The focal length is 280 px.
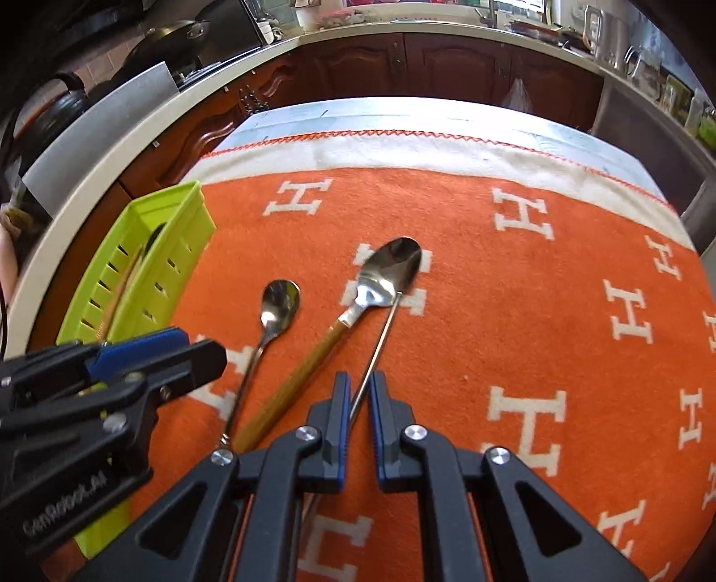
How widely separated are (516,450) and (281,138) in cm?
34.8

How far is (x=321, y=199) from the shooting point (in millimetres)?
195

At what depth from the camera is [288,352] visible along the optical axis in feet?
0.463

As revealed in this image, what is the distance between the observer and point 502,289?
140mm

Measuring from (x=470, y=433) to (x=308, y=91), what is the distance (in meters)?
1.057

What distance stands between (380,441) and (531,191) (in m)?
0.213

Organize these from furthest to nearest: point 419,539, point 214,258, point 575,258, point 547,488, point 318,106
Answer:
point 318,106
point 214,258
point 575,258
point 419,539
point 547,488

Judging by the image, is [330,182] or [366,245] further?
[330,182]

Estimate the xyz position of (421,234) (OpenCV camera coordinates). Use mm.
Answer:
(40, -47, 165)

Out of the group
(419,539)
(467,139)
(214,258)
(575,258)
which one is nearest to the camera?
(419,539)

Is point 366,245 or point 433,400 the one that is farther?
point 366,245

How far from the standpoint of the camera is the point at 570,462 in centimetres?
8.9

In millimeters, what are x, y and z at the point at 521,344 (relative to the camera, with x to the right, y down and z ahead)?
(85, 18, 124)

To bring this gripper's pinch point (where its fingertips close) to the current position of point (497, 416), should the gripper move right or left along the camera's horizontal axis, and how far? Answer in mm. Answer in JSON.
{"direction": "right", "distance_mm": 64}

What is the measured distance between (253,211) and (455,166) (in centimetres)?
17.1

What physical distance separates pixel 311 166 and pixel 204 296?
0.480ft

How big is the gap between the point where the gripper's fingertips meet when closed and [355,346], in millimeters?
19

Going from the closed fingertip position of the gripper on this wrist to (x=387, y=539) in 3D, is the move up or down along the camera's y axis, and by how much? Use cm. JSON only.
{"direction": "down", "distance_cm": 6.7}

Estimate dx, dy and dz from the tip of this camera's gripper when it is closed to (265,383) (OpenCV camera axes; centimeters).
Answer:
(-5.0, 0.3, 0.5)

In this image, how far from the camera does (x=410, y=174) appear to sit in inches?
7.73

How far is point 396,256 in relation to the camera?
0.151 meters

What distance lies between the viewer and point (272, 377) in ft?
0.445

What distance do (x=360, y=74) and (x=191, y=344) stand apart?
1.011 m

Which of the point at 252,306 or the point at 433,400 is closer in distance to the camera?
the point at 433,400

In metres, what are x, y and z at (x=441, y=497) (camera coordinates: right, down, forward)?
(0.020, 0.045, 0.052)

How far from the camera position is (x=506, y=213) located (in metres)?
0.165

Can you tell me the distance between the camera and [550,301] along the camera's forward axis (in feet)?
0.430
